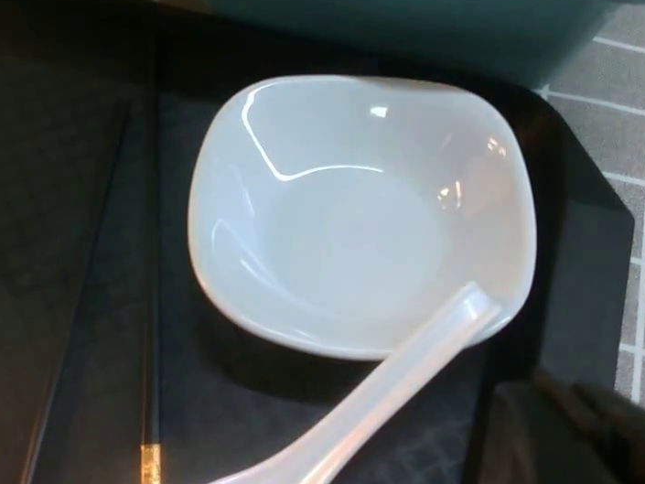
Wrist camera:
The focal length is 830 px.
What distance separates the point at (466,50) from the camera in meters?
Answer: 0.370
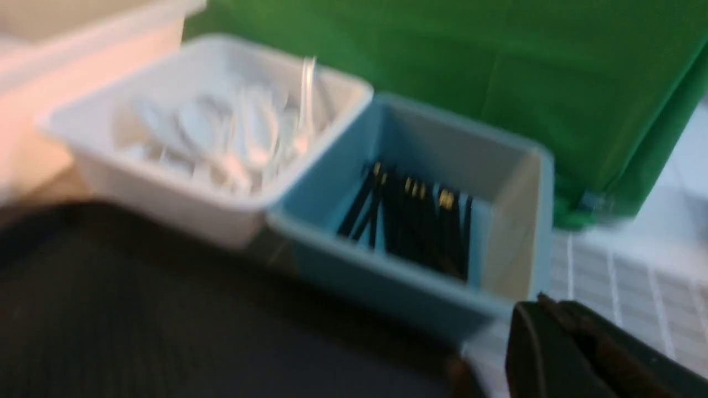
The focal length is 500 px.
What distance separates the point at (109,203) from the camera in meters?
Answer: 0.475
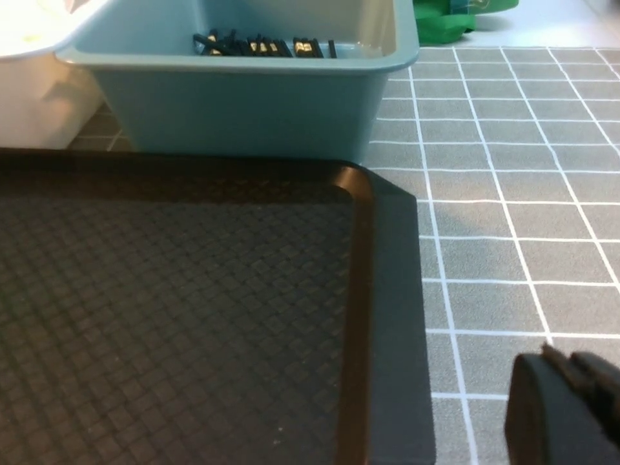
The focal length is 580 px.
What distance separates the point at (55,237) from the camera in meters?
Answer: 0.375
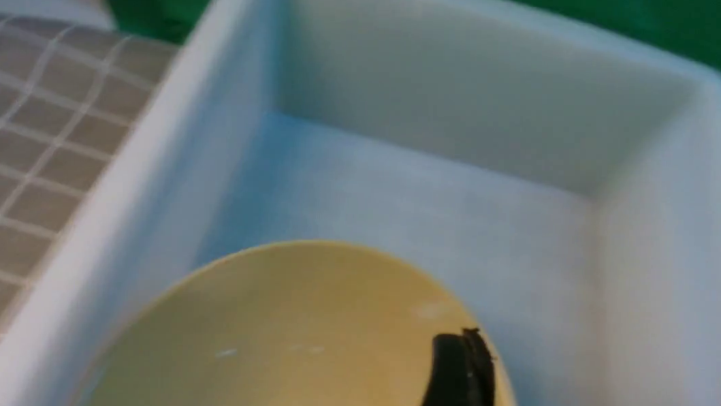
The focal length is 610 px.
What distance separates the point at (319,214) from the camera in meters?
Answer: 0.508
